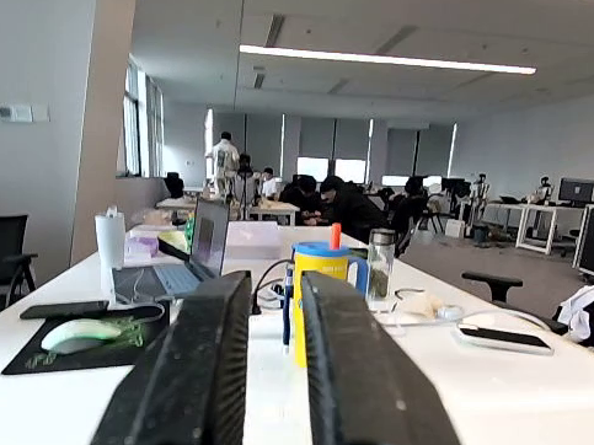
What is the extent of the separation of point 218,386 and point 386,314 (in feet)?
2.821

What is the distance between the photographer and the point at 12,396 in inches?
18.28

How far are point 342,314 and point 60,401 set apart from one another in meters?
0.558

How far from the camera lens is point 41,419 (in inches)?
16.65

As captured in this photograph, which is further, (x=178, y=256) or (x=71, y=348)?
(x=178, y=256)

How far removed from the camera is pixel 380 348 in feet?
0.202

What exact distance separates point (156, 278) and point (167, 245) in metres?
0.372

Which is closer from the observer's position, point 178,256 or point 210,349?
point 210,349

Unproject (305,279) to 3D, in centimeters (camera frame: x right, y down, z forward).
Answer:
(0.2, 1.4, 8.7)

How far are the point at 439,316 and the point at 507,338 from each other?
14.4 centimetres

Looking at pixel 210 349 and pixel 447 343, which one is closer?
pixel 210 349

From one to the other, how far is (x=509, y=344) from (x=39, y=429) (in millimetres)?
773

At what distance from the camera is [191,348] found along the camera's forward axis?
0.059 meters

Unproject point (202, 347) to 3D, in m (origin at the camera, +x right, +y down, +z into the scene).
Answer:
(-0.016, 0.021, 0.059)

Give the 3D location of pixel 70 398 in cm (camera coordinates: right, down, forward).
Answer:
(-30.9, 24.1, 47.1)

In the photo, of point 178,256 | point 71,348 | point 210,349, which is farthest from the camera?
point 178,256

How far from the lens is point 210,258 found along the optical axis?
100.8 cm

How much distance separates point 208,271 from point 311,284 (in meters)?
0.978

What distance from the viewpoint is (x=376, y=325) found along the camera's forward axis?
2.68 inches

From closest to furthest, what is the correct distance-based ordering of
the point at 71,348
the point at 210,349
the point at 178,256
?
the point at 210,349 < the point at 71,348 < the point at 178,256

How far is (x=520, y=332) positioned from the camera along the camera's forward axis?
788 mm

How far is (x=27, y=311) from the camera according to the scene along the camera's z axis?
2.425 ft

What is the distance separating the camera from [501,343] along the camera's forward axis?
71.7 centimetres
